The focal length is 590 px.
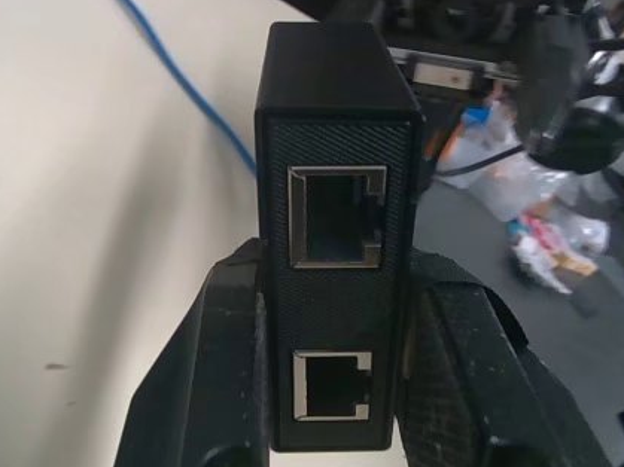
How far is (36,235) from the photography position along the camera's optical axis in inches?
8.53

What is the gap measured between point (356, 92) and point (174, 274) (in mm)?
181

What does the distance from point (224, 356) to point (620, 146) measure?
1.094 ft

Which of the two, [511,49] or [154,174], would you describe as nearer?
[511,49]

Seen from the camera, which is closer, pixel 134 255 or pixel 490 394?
pixel 490 394

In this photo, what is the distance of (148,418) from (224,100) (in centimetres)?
32.8

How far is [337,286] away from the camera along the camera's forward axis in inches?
3.20

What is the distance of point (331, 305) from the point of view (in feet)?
0.270

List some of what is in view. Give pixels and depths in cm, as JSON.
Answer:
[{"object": "box", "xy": [334, 226], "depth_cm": 7.9}]

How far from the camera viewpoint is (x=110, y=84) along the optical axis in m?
0.315

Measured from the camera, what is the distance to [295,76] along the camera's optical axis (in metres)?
0.084

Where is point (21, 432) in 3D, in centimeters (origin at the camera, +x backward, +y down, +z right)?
(-16.7, 5.8, -8.4)

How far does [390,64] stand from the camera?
0.289 feet

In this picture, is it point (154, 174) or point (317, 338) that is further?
point (154, 174)

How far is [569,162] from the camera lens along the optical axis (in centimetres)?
34.4

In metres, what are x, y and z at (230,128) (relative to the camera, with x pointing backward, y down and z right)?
(-0.350, -0.063, -0.049)

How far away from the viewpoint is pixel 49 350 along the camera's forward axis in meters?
0.189

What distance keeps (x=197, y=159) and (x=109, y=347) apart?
13.4cm
